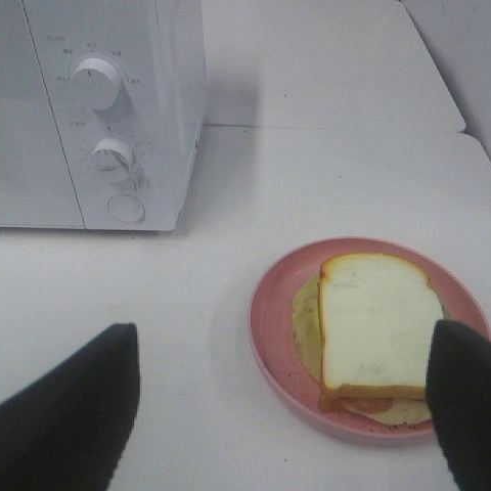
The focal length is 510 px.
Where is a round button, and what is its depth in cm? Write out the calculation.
Location: (126, 209)
Endpoints: (108, 209), (143, 209)
Span in the image = 143 - 108 = 35 px
Physical span ≈ 3.5 cm
Distance = focal length · physical span / span in the image = 510 · 3.5 / 35 = 51.0 cm
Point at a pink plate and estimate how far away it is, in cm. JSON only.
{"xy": [271, 329], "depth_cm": 46.6}
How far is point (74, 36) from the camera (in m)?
0.403
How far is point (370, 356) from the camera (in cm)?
39.1
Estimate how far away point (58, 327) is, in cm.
46.6
